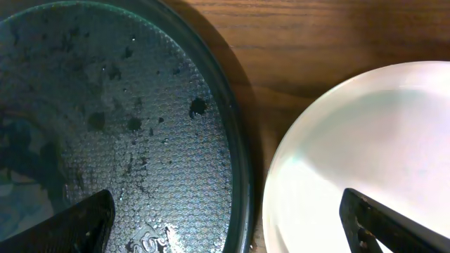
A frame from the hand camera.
Q1. For alignment with the white plate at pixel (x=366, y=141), is a left correction of the hand required? Reply YES or NO.
A1. NO

Q2. How far forward, along the gripper's axis, is the white plate from the tips of the jaws, in centimeters? No need to be exact. Answer in a sentence.
A2. It's 7 cm.

